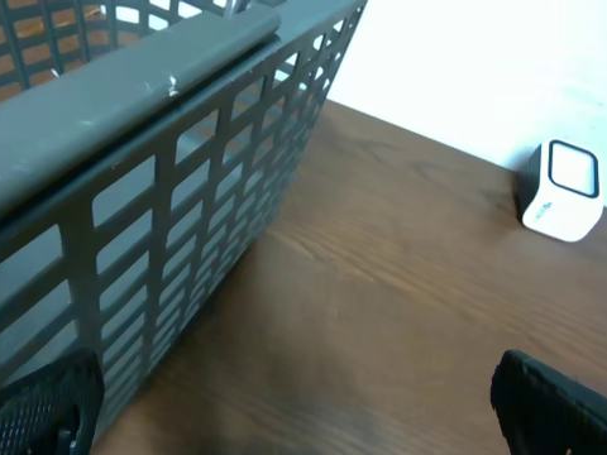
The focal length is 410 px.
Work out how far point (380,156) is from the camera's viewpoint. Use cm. 59
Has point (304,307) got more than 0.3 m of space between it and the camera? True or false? true
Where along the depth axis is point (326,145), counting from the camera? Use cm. 57
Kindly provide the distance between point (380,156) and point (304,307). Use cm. 29
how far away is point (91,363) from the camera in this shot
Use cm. 9
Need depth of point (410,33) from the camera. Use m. 0.58
